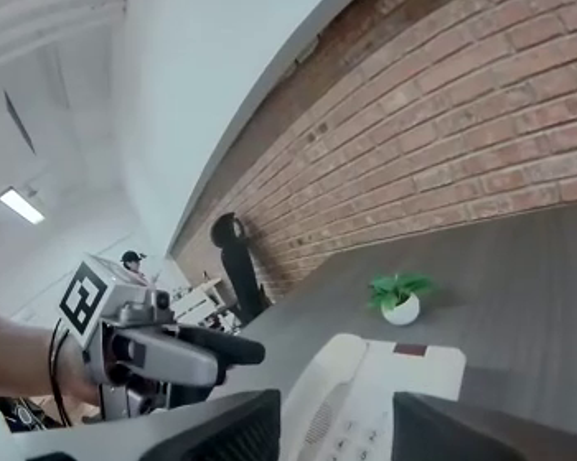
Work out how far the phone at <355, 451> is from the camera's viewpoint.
15.6 cm.
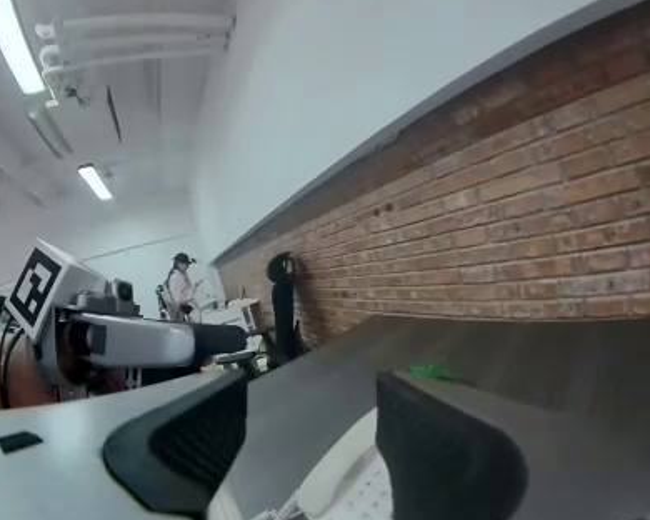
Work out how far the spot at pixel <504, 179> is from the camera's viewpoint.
58.6 cm.
